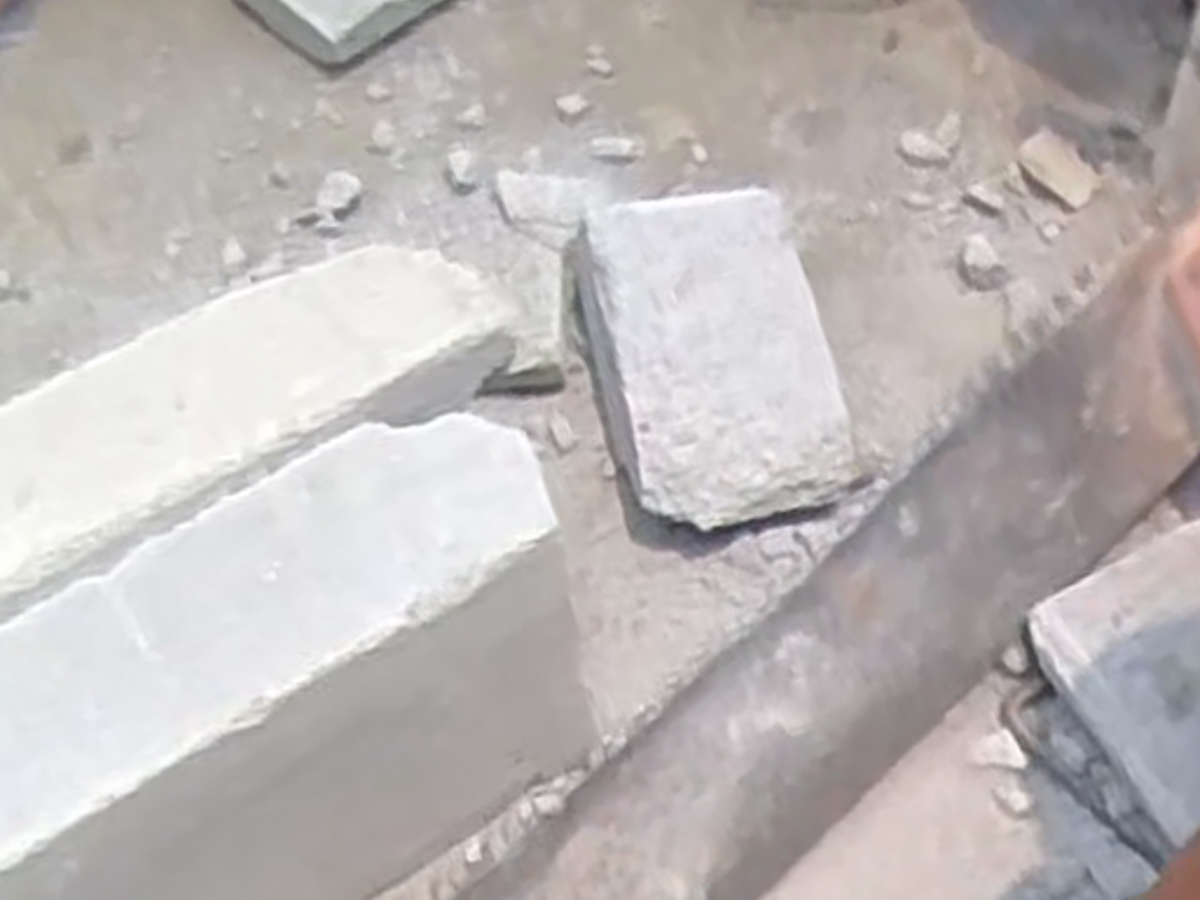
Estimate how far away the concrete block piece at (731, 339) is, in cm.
63.2
